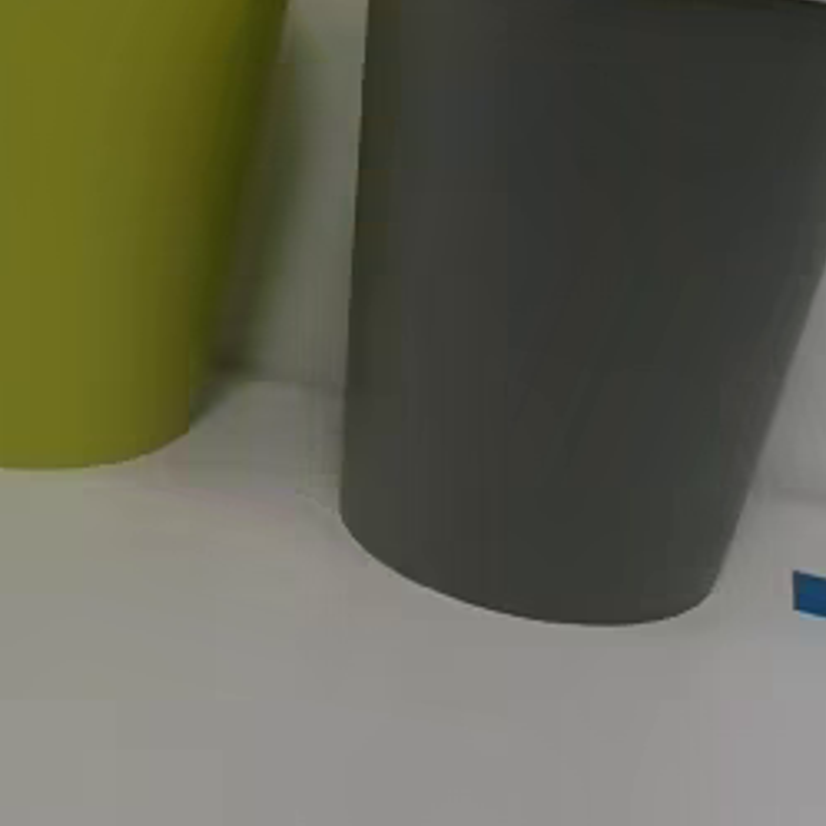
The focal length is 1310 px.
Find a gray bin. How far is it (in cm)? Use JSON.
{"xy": [585, 263], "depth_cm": 42.2}
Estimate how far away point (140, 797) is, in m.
0.338
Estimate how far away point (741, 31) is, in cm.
39.2
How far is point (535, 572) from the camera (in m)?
0.460
